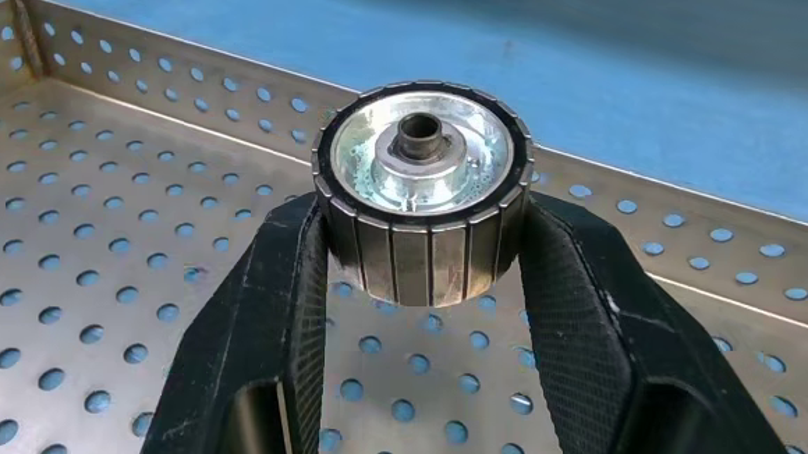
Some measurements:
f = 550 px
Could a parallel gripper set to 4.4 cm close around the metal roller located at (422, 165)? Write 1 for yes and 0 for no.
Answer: 1
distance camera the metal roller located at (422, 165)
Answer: 3.5 in
